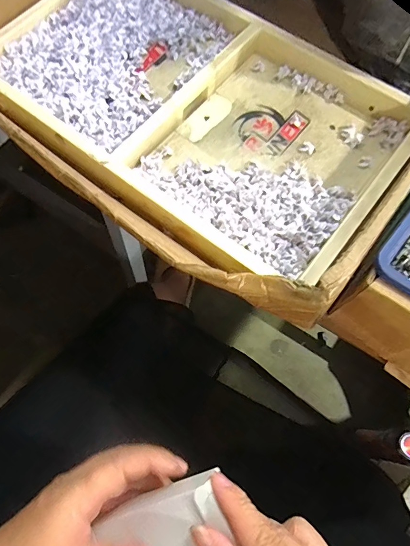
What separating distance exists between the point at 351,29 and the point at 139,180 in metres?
0.221

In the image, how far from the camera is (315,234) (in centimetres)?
26.1

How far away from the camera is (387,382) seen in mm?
915

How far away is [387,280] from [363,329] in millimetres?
43

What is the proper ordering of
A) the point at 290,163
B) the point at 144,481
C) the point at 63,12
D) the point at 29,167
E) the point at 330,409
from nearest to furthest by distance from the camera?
the point at 144,481
the point at 290,163
the point at 63,12
the point at 330,409
the point at 29,167

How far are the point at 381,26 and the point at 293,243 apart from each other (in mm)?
178

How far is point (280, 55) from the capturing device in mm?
327

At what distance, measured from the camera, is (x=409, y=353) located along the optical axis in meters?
0.228

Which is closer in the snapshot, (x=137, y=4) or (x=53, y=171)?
(x=53, y=171)

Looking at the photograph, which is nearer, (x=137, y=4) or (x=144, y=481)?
(x=144, y=481)

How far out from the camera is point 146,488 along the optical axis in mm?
250

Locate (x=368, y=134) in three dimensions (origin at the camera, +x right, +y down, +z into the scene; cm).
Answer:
(12.8, -10.9, 31.2)

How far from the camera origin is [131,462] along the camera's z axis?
221 millimetres

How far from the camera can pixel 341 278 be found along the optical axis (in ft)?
0.695

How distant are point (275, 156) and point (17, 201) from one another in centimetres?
105.1

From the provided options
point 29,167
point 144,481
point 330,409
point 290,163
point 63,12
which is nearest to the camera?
point 144,481

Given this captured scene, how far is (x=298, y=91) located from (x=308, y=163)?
0.239ft

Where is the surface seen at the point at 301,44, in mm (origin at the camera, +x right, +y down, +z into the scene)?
(77, -186, 322)

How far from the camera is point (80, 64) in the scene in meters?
0.299

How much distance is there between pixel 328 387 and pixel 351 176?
0.792 m

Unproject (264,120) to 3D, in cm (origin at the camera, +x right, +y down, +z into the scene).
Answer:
(4.7, -12.2, 31.0)

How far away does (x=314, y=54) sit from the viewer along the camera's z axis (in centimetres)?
31.9

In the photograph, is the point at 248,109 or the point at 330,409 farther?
the point at 330,409
